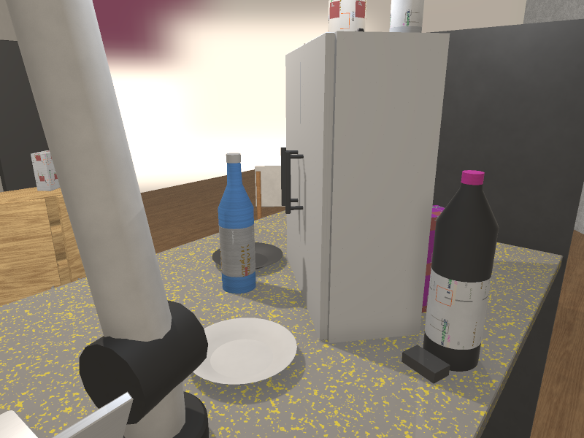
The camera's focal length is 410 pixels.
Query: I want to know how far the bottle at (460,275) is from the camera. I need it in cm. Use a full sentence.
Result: The bottle at (460,275) is at a depth of 61 cm.
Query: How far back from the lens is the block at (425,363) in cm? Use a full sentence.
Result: The photo places the block at (425,363) at a depth of 64 cm.
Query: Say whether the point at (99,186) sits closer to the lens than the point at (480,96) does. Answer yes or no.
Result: Yes.
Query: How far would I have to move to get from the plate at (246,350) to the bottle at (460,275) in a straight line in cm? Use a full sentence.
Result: The distance of the plate at (246,350) from the bottle at (460,275) is about 37 cm.
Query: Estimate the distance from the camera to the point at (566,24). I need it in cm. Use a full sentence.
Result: Looking through the camera, the point at (566,24) is about 99 cm away.
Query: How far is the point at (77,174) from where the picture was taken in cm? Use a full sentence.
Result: Looking through the camera, the point at (77,174) is about 40 cm away.
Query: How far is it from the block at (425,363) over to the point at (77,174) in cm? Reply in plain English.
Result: Straight-line distance, the block at (425,363) to the point at (77,174): 55 cm.
